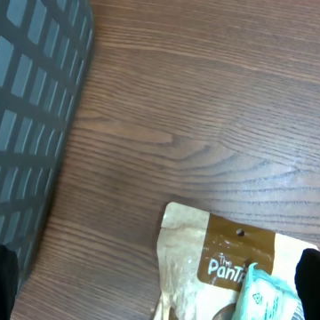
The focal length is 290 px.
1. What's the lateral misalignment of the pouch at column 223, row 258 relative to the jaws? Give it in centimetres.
6.6 cm right to line up with the pouch at column 223, row 258.
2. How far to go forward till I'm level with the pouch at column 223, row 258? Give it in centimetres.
It's 12.8 cm.
